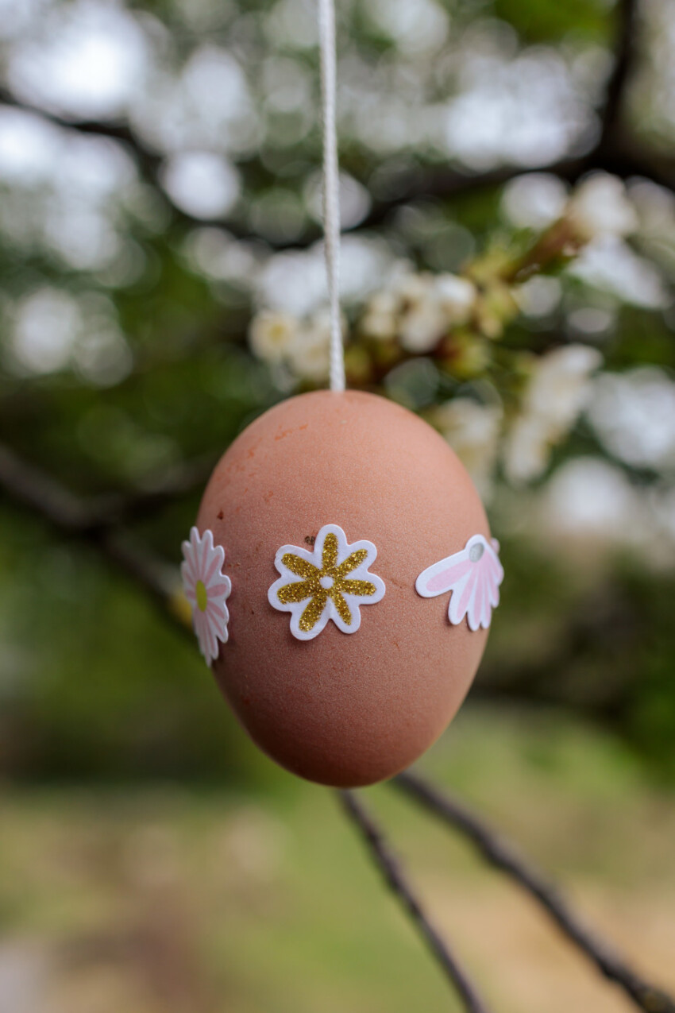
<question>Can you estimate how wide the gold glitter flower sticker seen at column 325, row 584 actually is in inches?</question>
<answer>0.6 inches</answer>
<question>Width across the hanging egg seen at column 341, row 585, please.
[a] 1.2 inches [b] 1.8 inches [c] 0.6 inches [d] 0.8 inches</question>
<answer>b</answer>
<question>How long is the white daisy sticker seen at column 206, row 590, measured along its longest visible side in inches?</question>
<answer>0.8 inches</answer>
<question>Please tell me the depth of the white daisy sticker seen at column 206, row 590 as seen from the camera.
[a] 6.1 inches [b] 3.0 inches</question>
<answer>a</answer>
